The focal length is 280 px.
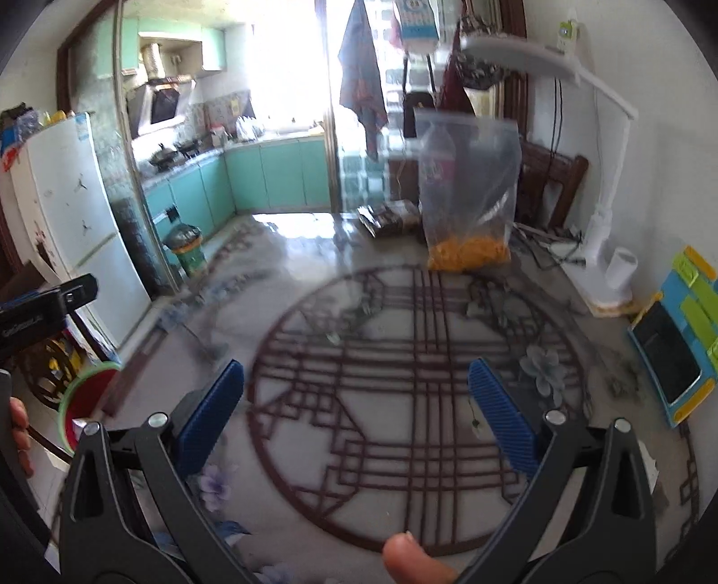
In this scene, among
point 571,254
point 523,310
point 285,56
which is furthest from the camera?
point 285,56

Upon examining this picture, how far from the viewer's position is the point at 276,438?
242mm

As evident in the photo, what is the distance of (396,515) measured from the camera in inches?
6.85

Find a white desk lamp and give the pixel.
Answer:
(601, 215)

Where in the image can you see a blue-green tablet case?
(677, 341)

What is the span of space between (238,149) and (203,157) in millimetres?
403

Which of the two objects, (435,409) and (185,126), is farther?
(185,126)

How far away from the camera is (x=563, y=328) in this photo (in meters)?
0.328

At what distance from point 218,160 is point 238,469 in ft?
9.224

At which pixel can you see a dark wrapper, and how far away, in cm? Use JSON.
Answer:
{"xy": [390, 220], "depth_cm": 55.3}

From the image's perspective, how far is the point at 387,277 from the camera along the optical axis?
1.491ft

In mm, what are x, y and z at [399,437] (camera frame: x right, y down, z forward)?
(41, 154, 240)

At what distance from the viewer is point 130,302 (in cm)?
139.0

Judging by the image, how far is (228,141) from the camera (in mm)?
2561

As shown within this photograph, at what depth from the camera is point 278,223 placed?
0.658 metres

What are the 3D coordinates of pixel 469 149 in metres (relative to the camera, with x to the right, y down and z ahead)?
(0.180, -0.213, 0.384)

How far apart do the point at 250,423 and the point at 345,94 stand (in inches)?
40.00

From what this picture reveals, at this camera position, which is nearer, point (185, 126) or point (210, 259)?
point (210, 259)

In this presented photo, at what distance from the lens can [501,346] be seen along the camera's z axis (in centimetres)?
31.9

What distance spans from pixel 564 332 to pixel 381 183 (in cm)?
95.4
